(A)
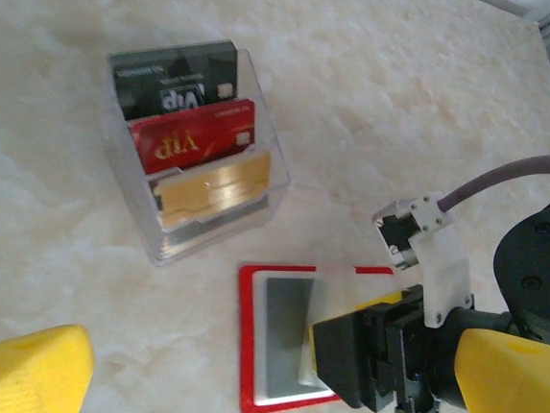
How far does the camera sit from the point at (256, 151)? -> about 0.268 meters
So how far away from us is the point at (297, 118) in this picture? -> about 0.357 meters
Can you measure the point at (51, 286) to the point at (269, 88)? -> about 0.240 meters
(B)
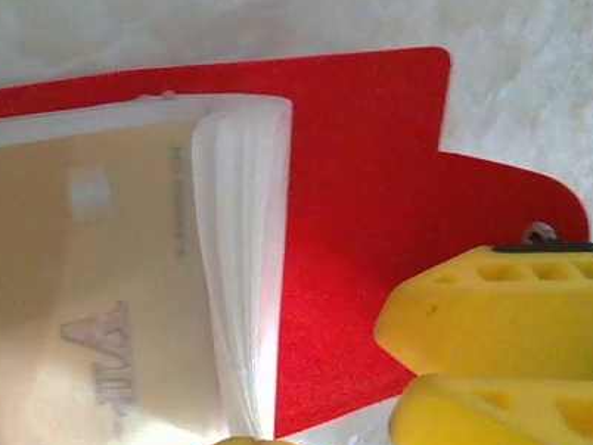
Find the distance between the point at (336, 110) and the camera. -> about 0.173 meters
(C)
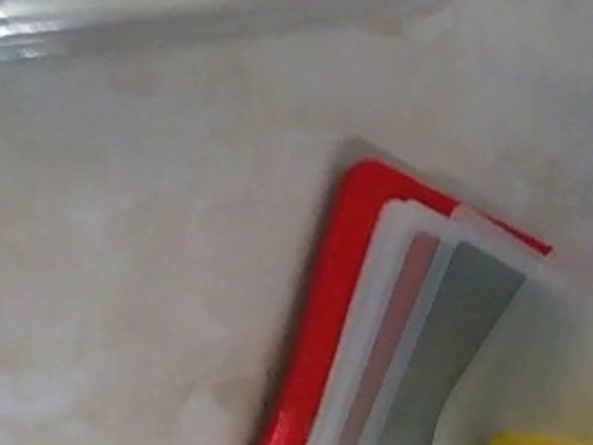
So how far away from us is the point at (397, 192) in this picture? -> about 0.177 meters
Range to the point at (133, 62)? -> about 0.139 meters
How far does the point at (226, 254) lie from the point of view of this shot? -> about 0.156 meters
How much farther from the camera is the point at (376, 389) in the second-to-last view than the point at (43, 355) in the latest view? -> 0.078 meters
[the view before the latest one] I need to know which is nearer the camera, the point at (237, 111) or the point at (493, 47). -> the point at (237, 111)
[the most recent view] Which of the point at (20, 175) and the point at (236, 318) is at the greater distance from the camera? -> the point at (236, 318)
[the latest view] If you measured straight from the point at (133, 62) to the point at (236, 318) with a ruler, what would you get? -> about 0.049 meters
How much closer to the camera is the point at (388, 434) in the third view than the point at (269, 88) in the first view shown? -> 0.172 meters
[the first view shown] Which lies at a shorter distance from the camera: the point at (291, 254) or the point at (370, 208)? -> the point at (291, 254)
